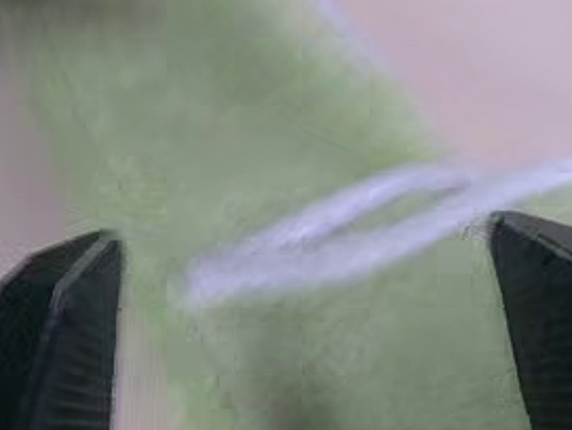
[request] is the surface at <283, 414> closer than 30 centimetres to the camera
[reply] yes
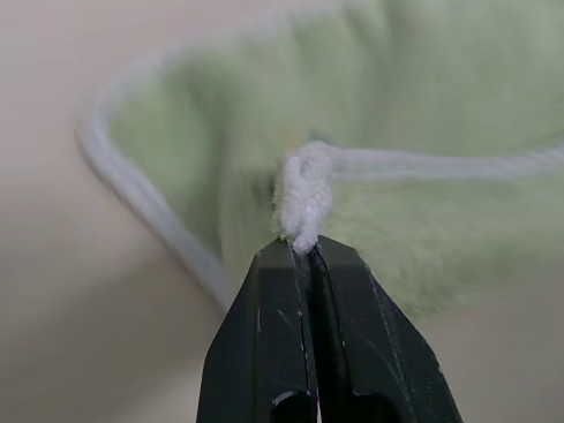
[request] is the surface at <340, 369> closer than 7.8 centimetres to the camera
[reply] yes
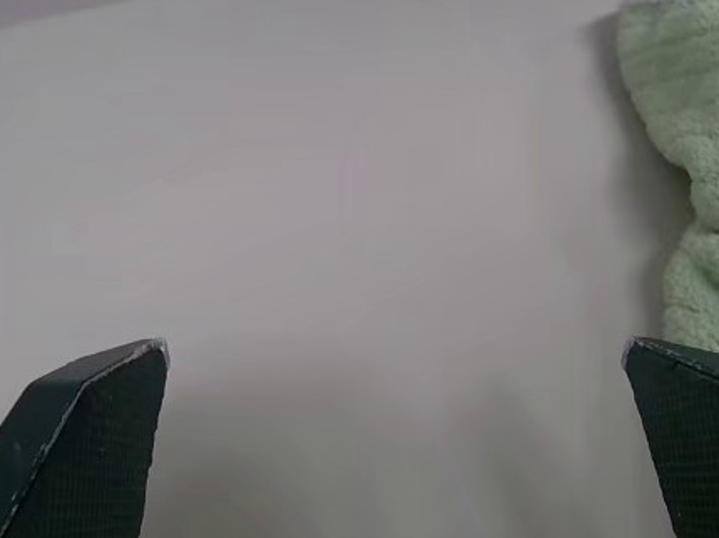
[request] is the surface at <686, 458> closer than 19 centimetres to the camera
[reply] yes
